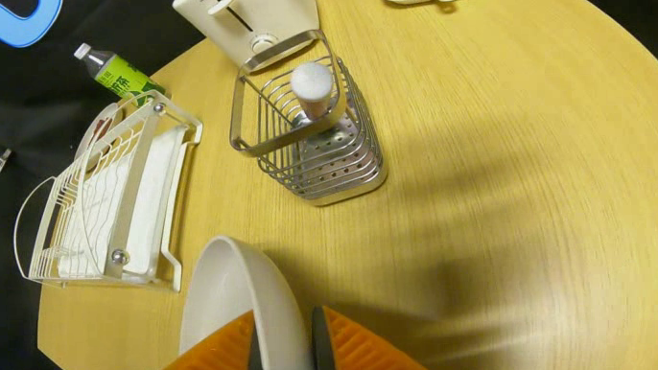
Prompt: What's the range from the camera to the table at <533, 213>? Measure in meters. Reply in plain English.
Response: 0.181 meters, roughly.

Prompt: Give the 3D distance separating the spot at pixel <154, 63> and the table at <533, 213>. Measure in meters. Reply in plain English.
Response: 0.865 meters or so.

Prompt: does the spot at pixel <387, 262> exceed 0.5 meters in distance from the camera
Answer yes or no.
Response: no

